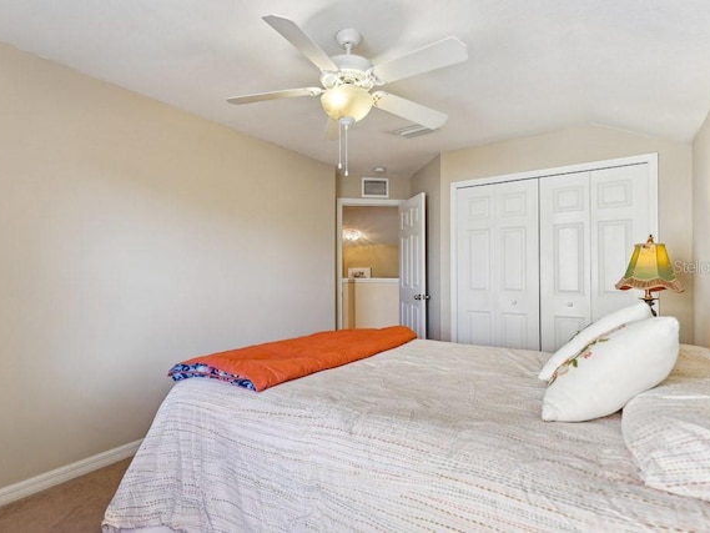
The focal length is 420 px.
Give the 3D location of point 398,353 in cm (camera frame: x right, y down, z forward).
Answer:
(24, 49, 234)

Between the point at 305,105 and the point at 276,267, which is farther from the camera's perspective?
the point at 276,267

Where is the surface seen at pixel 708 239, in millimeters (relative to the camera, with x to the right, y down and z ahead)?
(2020, -157, 2425)

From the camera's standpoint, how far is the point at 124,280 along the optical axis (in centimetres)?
265

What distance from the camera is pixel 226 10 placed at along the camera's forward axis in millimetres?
1787

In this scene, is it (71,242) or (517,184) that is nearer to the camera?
(71,242)

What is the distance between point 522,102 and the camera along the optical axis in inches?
110

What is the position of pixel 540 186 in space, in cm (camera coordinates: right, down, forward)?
(156, -67, 354)

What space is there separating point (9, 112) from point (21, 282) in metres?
0.88

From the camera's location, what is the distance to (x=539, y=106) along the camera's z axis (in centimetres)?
286

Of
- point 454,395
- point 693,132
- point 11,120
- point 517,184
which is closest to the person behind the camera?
point 454,395

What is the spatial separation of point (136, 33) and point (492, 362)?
2.37 metres

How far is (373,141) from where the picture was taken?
3.70 metres

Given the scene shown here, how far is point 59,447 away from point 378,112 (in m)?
2.92

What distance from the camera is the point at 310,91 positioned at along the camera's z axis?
1.99m

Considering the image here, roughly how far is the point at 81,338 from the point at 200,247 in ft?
3.32

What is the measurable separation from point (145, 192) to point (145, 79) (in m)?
0.71

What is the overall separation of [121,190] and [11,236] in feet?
2.20

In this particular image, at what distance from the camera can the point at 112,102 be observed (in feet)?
8.48

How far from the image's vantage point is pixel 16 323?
84.7 inches

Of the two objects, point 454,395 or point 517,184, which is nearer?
point 454,395

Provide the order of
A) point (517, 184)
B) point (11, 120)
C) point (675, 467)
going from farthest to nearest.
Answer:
point (517, 184), point (11, 120), point (675, 467)

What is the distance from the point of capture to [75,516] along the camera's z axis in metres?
2.00
